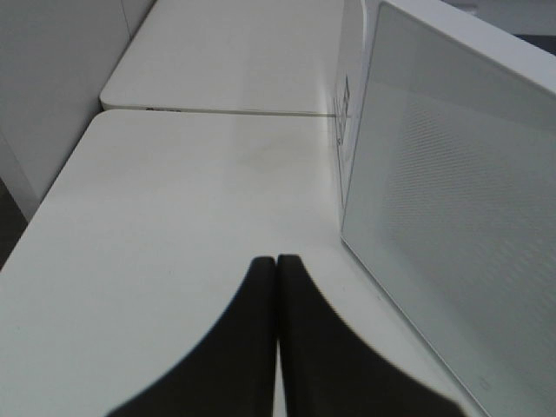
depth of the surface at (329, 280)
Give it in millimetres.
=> Close to 439 millimetres.
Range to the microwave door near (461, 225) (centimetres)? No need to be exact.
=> Close to 29 centimetres.
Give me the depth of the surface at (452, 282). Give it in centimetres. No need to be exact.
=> That's 32 centimetres.
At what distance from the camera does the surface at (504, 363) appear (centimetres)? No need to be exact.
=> That's 29 centimetres.
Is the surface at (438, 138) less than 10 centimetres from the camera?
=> no
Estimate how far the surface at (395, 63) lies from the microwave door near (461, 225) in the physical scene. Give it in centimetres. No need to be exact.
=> Close to 12 centimetres.
